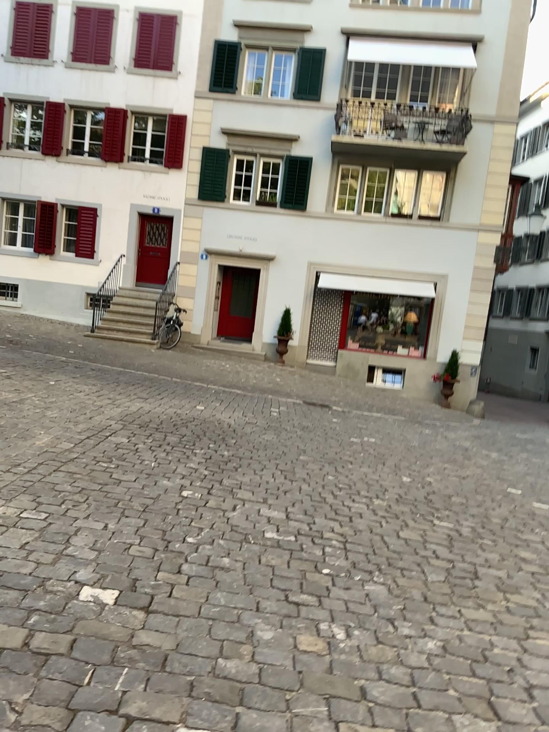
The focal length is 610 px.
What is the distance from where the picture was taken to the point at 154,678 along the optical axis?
207cm

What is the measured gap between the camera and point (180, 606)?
257cm

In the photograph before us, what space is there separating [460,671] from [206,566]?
1.25 metres

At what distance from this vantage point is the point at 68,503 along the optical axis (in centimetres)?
358

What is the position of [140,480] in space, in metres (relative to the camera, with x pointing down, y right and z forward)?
(0.86, -0.93, 4.25)

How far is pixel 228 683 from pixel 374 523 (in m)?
2.20

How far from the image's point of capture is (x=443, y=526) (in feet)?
14.2

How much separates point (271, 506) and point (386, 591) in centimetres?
124

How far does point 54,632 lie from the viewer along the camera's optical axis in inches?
88.2

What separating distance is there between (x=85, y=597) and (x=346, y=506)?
7.59ft

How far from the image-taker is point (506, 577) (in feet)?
11.5

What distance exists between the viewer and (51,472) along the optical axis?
4137mm

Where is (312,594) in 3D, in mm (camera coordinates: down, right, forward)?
(1118, 180, 2873)

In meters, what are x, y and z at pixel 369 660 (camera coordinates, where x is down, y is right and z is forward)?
(1.19, 0.37, 2.39)

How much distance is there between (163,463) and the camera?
4.78 meters

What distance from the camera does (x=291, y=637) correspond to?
8.05ft
